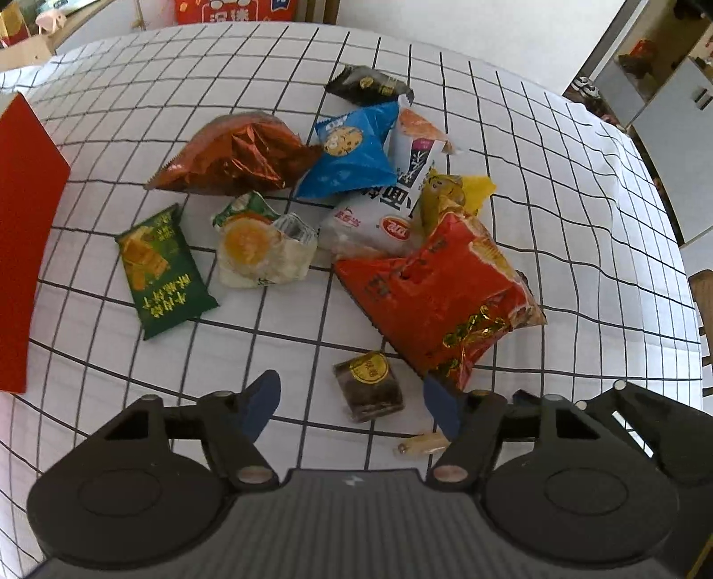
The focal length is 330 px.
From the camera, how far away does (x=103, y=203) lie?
202mm

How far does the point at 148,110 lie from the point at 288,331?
10.17 inches

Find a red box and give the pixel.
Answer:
[27,232]

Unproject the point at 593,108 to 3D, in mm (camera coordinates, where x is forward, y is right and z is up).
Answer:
(1648, 1741, 1371)

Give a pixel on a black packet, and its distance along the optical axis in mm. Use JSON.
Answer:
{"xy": [370, 85], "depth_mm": 230}

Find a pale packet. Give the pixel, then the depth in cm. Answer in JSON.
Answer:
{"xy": [259, 245], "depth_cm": 17.2}

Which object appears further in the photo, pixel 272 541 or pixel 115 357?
pixel 115 357

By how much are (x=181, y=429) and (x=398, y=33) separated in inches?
43.63

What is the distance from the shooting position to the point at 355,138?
0.617ft

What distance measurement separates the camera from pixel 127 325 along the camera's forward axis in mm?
177

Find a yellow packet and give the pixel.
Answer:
[450,196]

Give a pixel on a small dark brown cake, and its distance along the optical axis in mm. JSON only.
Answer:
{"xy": [369, 386], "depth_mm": 163}

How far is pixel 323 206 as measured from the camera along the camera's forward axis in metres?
0.221

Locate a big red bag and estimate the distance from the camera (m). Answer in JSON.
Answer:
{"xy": [441, 299], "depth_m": 0.152}

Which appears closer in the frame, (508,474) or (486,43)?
(508,474)

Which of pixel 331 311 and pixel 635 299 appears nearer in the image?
pixel 331 311

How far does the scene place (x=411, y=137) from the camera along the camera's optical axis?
19.6cm

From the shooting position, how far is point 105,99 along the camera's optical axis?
238mm

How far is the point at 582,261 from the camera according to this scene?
0.776 ft

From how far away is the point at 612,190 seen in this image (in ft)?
0.903

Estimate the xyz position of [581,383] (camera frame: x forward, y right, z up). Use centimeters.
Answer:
(20.4, 17.4, -6.6)

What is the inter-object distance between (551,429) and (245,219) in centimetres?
17.1

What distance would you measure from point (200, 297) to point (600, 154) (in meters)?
0.458
